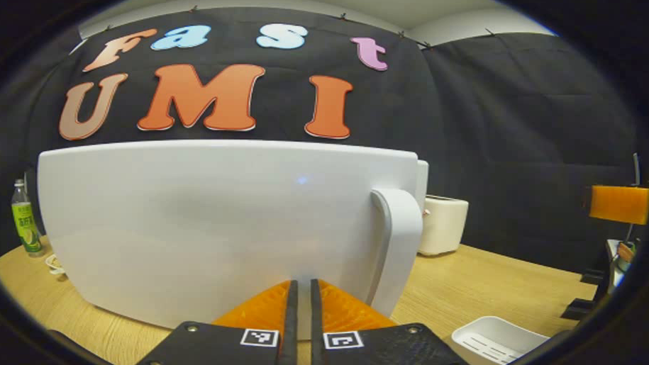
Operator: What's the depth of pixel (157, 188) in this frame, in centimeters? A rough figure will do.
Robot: Depth: 11 cm.
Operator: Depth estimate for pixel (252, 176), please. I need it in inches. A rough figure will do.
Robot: Looks like 5 in.
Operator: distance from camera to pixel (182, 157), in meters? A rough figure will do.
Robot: Pixel (182, 157) sits about 0.11 m away.
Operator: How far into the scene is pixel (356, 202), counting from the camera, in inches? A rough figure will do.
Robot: Approximately 6 in.
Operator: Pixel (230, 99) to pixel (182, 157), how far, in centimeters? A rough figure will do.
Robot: About 61 cm.
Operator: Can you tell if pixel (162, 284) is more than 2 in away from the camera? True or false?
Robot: True
